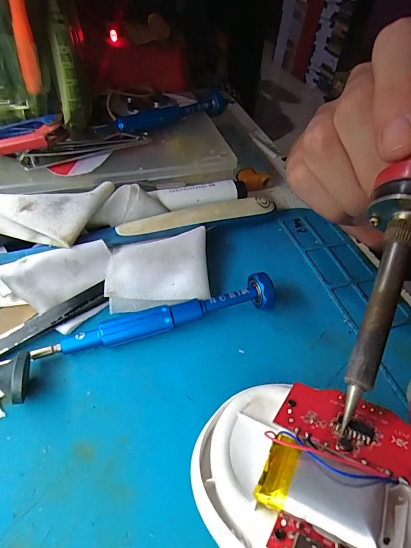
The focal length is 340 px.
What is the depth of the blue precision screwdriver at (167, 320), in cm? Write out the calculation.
Edge pixels: (34, 359), (274, 285)
Actual size across the view ~ 10.8 cm
Size in the image = sqrt((274 - 34)**2 + (359 - 285)**2) = 251 px
Depth = focal length * actual size / size in the image = 340 * 10.8 / 251 = 14.6 cm
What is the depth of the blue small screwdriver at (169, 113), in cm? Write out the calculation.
Edge pixels: (98, 134), (227, 100)
Actual size across the view ~ 8.6 cm
Size in the image = sqrt((227 - 98)**2 + (134 - 100)**2) = 133 px
Depth = focal length * actual size / size in the image = 340 * 8.6 / 133 = 22.0 cm
